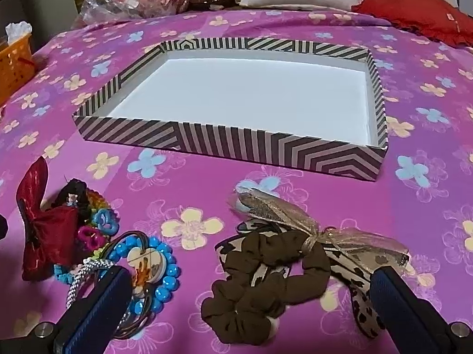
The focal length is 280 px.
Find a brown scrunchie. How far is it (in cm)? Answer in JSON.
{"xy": [238, 311], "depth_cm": 15.0}
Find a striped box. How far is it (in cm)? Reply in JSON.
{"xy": [309, 153], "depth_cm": 22.3}
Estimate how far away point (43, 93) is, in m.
0.42
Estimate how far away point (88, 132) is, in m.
0.29
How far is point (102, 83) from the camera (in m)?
0.41
